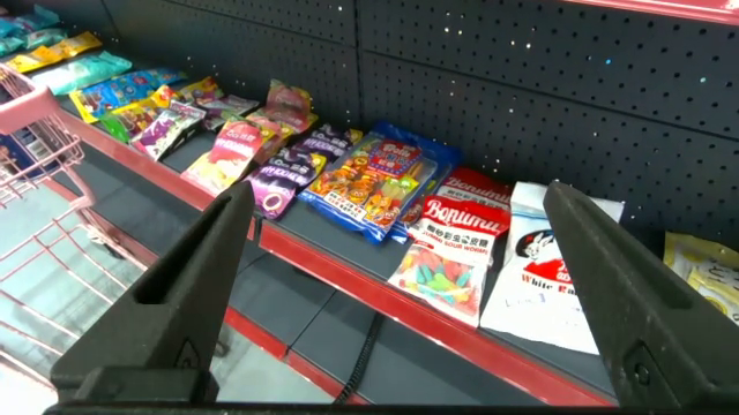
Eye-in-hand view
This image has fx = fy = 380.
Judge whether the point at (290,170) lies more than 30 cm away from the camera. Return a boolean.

True

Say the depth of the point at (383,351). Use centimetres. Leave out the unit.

88.6

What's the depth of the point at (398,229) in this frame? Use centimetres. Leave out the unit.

57.9

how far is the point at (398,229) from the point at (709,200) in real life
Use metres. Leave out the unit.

0.431

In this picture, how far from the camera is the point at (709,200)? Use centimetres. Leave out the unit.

52.7

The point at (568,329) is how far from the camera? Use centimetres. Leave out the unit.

45.6

